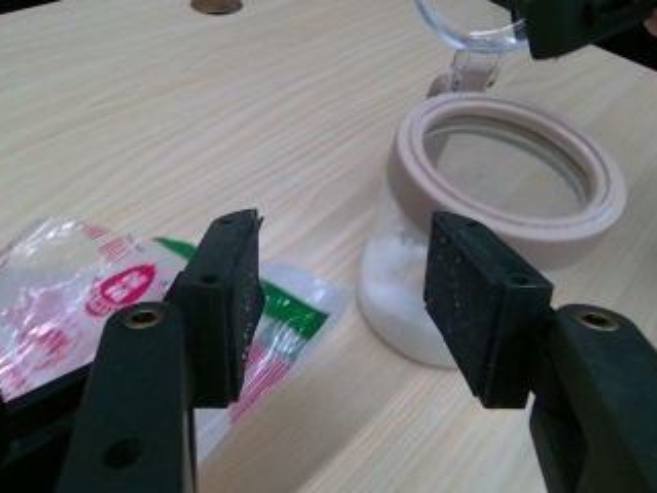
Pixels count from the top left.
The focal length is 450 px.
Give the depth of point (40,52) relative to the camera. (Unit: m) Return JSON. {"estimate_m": 0.337}
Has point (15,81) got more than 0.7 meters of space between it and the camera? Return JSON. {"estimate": false}
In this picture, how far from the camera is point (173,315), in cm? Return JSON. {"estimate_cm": 7.2}
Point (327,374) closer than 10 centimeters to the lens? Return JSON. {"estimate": false}
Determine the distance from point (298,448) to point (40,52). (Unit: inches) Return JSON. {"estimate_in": 13.9}
